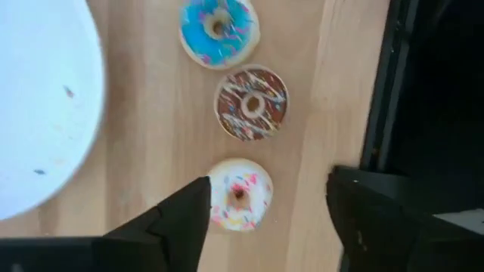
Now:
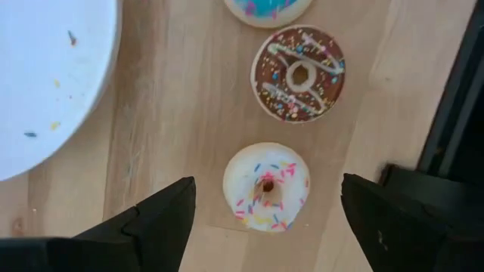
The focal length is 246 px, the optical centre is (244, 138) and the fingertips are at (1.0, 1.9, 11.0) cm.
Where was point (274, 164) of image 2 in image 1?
[239, 176]
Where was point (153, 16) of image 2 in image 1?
[132, 67]
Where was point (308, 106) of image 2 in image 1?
[260, 128]
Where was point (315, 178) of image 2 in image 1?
[277, 184]
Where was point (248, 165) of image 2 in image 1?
[220, 179]
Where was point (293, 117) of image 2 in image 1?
[249, 137]
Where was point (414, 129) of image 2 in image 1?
[352, 136]
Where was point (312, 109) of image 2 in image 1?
[264, 130]
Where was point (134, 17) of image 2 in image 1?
[118, 70]
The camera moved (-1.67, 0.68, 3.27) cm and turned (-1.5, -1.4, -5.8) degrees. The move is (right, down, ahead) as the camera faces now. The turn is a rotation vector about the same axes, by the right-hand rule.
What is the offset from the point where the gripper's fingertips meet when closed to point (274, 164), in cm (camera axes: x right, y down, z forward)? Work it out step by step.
Match in image 1: (239, 176)
Lens distortion: small
Corrected for the turn = (239, 176) rotated by (1.5, 1.4, 5.8) degrees = (242, 169)
Disparity in x = 242 − 274 = -32 px
Pixels from centre = 242 − 244 = -2 px
Depth = (focal length × move right − pixels from centre × move ahead) / disparity = (246 × (-1.67) − (-2) × 3.27) / (-32) = (-410.82 − (-6.54)) / (-32) = -404.28 / (-32) = 12.6 cm
Right of the camera = (x − centre x) × depth / focal length = (274 − 244) × 12.6 / 246 = 1.5 cm
Down from the camera = (y − centre y) × depth / focal length = (164 − 138) × 12.6 / 246 = 1.3 cm
Offset = (right, down, depth) − fingertips = (1.5, 1.3, 12.6) − (1.0, 1.9, 11.0) = (0.5, -0.6, 1.6) cm
If I closed now, would that point be between the fingertips? no
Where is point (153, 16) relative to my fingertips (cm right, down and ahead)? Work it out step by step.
Match in image 1: (132, 67)
Lens distortion: small
Corrected for the turn = (132, 67) rotated by (1.5, 1.4, 5.8) degrees = (146, 50)
Disparity in y = 50 − 16 = 34 px
Pixels from centre = 50 − 138 = -88 px
Depth = (focal length × move down − pixels from centre × move ahead) / disparity = (246 × 0.68 − (-88) × 3.27) / 34 = (167.28 − (-287.76)) / 34 = 455.04 / 34 = 13.4 cm
Right of the camera = (x − centre x) × depth / focal length = (153 − 244) × 13.4 / 246 = -5.0 cm
Down from the camera = (y − centre y) × depth / focal length = (16 − 138) × 13.4 / 246 = -6.6 cm
Offset = (right, down, depth) − fingertips = (-5.0, -6.6, 13.4) − (1.0, 1.9, 11.0) = (-6.0, -8.5, 2.4) cm
If I closed now, would that point be between the fingertips? no
